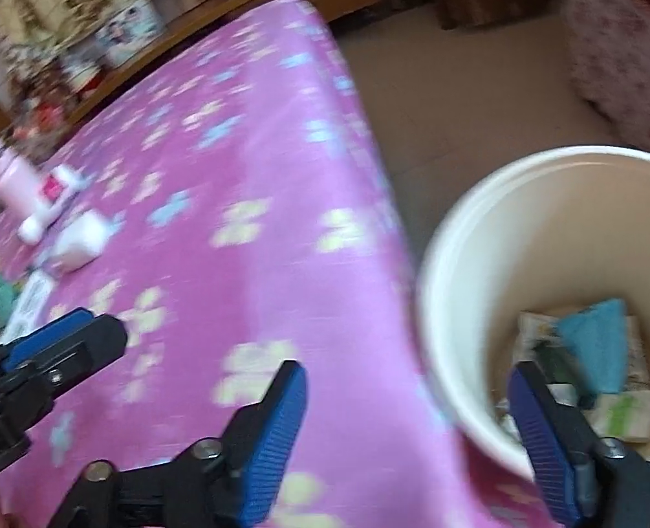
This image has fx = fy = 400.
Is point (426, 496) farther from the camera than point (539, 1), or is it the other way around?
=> Point (539, 1).
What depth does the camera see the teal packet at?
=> Around 35.9 centimetres.
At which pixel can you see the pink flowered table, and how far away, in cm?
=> (243, 223), 25.5 centimetres
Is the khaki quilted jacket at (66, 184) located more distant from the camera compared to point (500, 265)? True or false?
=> Not in the image.
